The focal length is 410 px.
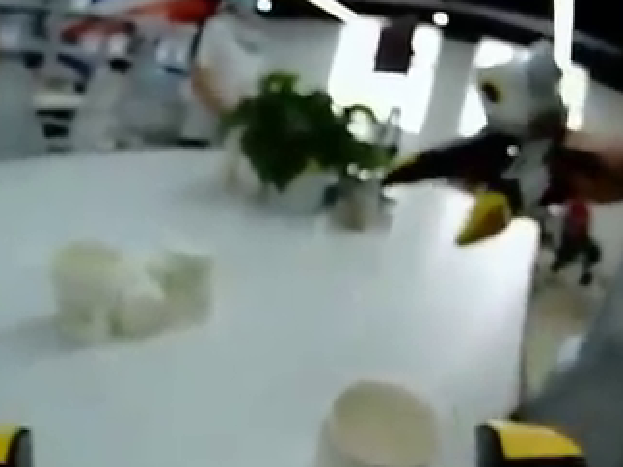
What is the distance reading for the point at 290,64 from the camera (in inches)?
247.77

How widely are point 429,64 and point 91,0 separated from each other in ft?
15.07

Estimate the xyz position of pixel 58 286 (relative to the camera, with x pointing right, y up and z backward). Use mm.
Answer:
(-237, -49, -334)

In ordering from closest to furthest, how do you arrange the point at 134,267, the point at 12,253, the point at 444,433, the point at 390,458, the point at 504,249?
1. the point at 390,458
2. the point at 444,433
3. the point at 134,267
4. the point at 12,253
5. the point at 504,249

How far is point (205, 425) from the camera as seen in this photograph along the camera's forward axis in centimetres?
30.3

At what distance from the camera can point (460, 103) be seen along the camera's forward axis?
5.09m

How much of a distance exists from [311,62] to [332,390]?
251.69 inches

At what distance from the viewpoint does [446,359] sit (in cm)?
49.6

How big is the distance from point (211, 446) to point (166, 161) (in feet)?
3.43

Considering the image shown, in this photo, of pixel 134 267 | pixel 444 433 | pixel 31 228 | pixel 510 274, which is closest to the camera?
pixel 444 433

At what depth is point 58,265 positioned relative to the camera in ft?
1.12

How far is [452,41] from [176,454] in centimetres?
591.3

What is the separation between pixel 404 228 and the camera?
106.6 cm

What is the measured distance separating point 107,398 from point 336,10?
618.7 centimetres

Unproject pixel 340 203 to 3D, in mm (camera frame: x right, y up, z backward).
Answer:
(67, 68, -943)

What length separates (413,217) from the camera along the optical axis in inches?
48.07

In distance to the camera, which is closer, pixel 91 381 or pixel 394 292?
pixel 91 381

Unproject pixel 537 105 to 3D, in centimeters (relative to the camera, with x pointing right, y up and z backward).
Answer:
(19.1, 10.7, -29.5)

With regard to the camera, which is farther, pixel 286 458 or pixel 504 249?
pixel 504 249

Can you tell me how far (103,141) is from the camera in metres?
2.22

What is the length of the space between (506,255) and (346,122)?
0.62m

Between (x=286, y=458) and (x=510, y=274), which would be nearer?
(x=286, y=458)

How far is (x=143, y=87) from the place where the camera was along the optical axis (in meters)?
2.50
